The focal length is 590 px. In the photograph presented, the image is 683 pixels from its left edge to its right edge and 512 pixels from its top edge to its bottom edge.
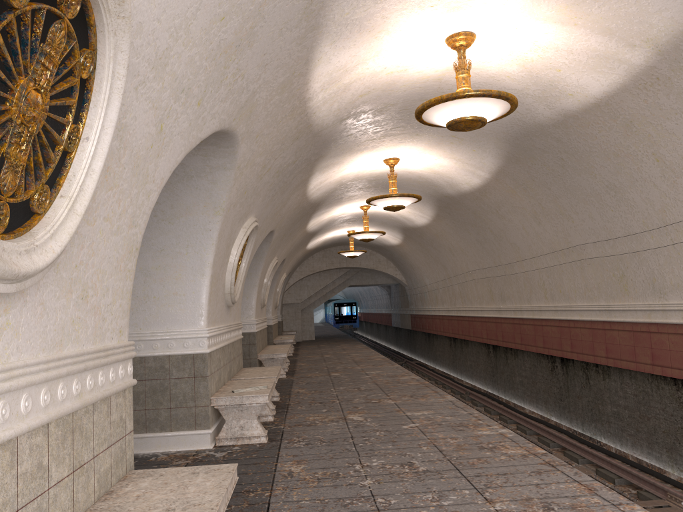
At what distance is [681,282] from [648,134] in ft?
6.30

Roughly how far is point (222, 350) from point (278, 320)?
55.5 feet

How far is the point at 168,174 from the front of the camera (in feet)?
12.3

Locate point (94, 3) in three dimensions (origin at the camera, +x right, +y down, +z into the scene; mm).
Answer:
(-874, -893, 2091)

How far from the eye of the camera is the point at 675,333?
7.30m

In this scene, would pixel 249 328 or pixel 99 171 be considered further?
pixel 249 328

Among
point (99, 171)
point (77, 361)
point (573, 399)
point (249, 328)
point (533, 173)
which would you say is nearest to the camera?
point (99, 171)

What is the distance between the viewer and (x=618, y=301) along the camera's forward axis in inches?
338

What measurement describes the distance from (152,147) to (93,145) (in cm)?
91

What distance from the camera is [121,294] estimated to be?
331 centimetres

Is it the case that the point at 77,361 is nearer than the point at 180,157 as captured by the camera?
Yes

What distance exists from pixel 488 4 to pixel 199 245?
3613mm

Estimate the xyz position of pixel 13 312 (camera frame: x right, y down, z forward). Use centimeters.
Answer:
(-116, 20, 209)

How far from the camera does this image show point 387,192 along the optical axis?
541 inches

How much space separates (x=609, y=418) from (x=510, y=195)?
13.1 feet

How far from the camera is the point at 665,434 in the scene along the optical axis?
777 centimetres

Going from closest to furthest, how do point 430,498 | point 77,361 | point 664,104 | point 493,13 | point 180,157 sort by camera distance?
point 77,361 < point 180,157 < point 430,498 < point 493,13 < point 664,104

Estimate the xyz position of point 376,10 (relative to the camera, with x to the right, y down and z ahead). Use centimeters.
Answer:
(29, -203, 490)

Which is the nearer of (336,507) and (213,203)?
(336,507)

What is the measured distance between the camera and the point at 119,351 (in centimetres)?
323

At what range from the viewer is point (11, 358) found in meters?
2.09

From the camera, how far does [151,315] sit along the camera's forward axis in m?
6.16

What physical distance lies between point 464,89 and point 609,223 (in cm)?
370
